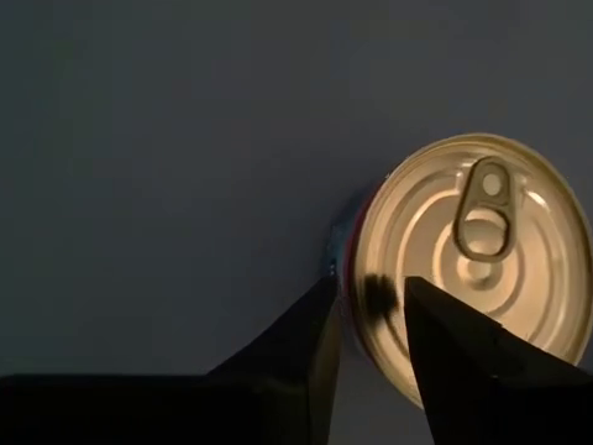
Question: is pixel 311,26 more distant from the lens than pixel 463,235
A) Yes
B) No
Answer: A

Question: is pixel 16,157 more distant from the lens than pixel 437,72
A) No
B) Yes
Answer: A

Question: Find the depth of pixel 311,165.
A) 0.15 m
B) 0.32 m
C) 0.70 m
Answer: A

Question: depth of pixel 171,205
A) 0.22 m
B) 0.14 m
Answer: B

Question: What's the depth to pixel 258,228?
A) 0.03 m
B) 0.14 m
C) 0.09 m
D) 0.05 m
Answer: B

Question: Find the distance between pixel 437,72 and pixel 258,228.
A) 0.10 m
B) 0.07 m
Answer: A

